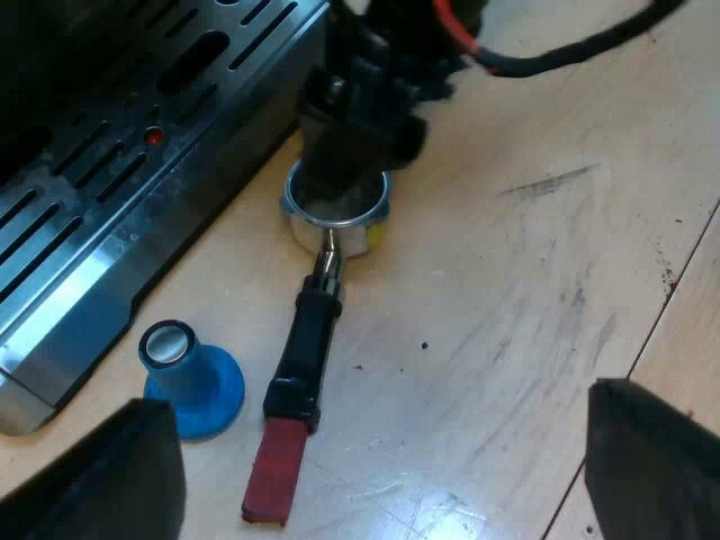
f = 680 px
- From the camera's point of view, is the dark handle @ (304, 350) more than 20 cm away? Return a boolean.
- true
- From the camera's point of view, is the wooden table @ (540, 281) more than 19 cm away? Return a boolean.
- true
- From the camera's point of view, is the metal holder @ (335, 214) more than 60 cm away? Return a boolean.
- false
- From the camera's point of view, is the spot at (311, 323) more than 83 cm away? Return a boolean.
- false
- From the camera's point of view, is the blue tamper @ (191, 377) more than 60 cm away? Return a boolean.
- false
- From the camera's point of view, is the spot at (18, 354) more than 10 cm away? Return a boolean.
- true
